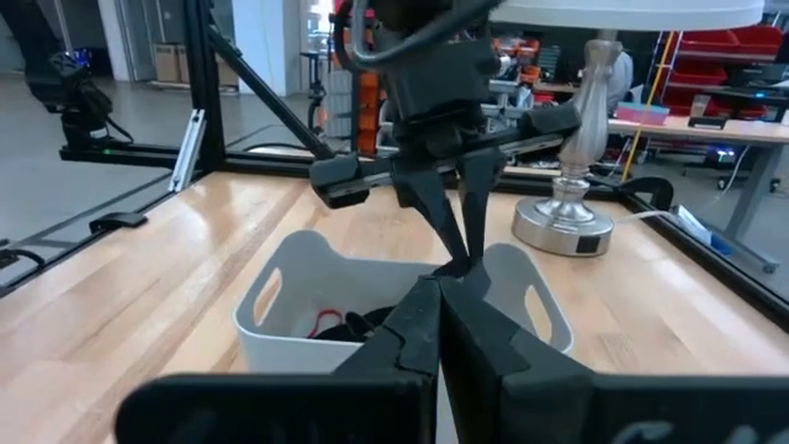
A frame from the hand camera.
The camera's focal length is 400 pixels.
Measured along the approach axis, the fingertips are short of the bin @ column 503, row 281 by 18.0 cm.
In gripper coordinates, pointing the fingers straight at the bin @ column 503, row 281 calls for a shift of 7.3 cm right and 9.7 cm down.
